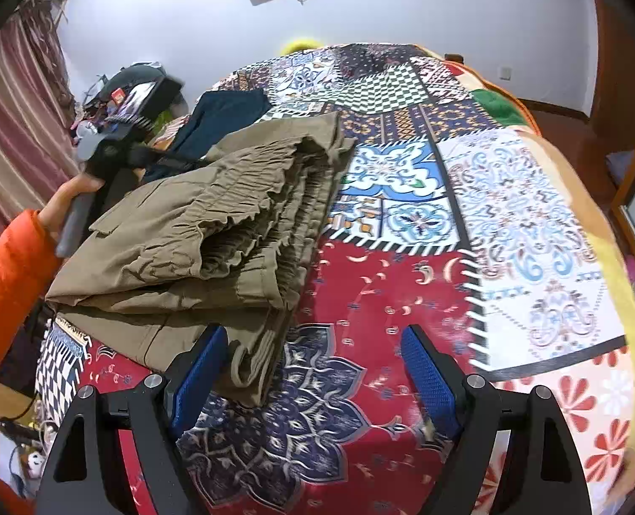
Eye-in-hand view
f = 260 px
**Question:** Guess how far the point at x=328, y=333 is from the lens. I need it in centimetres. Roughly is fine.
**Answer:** 15 centimeters

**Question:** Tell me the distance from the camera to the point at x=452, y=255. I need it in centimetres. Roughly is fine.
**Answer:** 17 centimeters

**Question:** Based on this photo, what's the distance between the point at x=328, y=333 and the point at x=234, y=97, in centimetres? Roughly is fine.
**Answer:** 63 centimeters

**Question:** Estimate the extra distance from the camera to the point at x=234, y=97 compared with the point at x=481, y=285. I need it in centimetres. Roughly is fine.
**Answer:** 39 centimeters

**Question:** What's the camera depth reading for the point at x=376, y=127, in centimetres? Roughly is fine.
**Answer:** 37 centimeters

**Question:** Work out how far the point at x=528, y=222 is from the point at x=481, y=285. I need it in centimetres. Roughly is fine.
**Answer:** 7 centimeters

